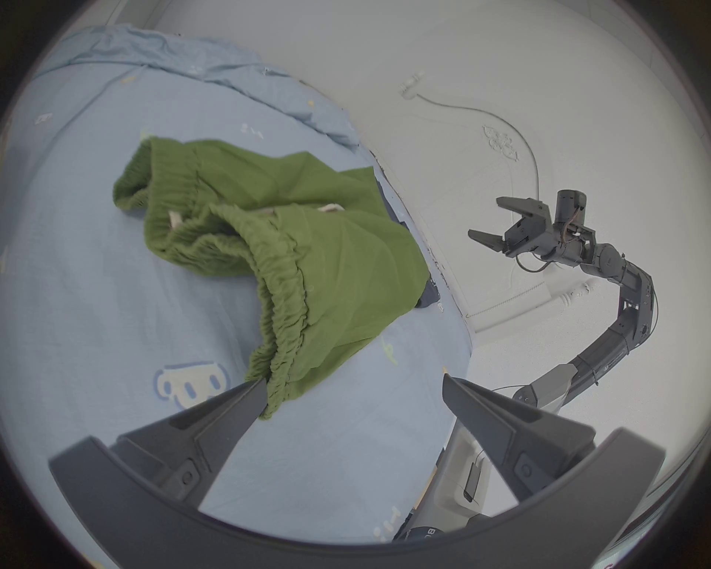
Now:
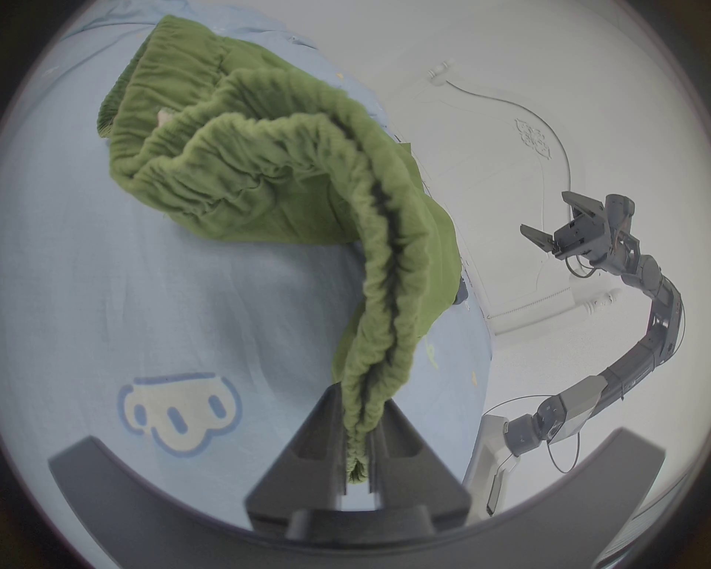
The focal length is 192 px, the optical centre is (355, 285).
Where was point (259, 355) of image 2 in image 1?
[241, 350]
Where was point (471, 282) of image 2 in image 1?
[448, 284]
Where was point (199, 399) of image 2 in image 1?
[203, 377]
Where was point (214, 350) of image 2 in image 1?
[213, 347]
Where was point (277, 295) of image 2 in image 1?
[252, 311]
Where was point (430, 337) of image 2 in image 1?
[389, 338]
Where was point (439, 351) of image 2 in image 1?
[399, 349]
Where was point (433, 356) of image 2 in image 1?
[392, 354]
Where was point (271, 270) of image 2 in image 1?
[247, 294]
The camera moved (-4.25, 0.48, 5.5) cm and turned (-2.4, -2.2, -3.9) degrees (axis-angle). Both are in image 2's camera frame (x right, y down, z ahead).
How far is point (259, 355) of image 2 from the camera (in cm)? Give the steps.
Match in image 1: (241, 350)
Lens distortion: too large to triangulate
Depth ≈ 9.2 cm
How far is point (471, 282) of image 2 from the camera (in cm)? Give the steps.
Match in image 1: (448, 284)
Lens distortion: too large to triangulate
Depth ≈ 73.8 cm
